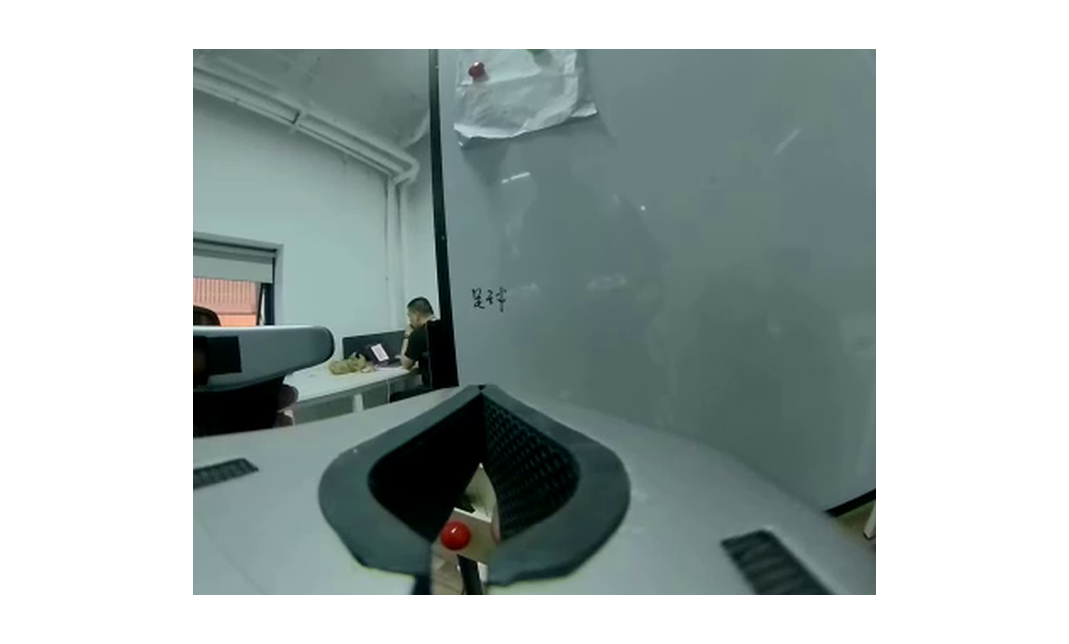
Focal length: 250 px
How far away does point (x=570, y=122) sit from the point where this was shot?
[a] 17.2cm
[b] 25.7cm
b
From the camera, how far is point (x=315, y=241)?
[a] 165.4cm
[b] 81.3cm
a
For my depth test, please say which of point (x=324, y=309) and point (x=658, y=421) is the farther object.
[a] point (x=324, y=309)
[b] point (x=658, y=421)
a
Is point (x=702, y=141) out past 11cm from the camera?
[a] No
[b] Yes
b
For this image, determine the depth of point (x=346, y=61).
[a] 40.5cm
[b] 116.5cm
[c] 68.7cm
b
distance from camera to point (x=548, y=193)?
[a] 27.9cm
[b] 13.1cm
a
